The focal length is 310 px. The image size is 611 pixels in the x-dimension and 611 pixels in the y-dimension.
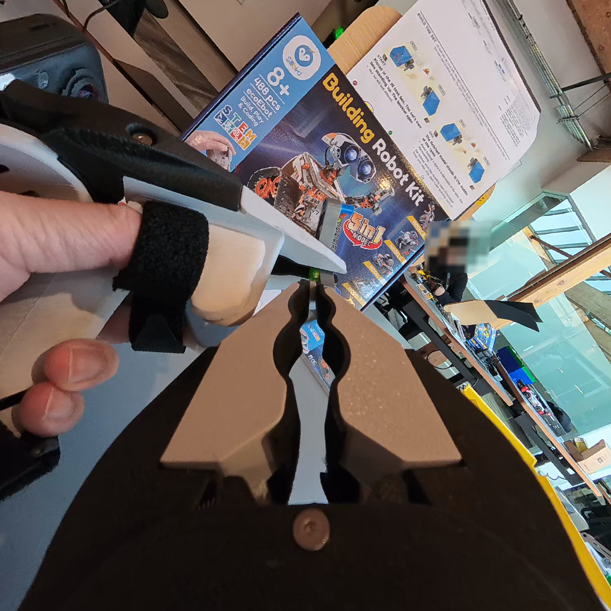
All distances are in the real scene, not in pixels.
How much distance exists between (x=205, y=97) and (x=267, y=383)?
171.42 inches

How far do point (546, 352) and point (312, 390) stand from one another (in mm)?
5520

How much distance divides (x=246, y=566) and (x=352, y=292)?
407mm

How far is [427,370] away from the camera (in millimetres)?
85

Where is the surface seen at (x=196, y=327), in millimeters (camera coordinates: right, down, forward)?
(-48, 10, 139)

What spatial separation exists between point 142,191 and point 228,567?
0.116 meters

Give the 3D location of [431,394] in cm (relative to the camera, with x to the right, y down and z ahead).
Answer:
(3.3, 2.3, 7.8)

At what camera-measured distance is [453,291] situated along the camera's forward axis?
8.245 ft

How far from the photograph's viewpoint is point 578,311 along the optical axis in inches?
164.95

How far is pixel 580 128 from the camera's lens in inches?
136.83

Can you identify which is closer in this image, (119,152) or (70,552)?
(70,552)

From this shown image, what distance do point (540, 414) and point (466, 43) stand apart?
2721 millimetres

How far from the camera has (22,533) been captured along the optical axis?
0.405 feet

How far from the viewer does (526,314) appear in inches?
64.01

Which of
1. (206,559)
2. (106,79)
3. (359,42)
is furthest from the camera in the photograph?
(359,42)

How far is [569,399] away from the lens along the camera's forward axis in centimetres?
469.3

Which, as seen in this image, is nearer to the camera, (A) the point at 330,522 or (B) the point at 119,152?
(A) the point at 330,522

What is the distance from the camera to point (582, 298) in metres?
4.152

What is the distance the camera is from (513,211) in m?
4.305

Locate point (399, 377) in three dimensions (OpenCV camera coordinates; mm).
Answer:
(26, 20, 83)

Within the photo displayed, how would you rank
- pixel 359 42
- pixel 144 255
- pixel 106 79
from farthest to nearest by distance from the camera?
pixel 359 42
pixel 106 79
pixel 144 255

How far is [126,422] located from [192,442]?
13.7 centimetres
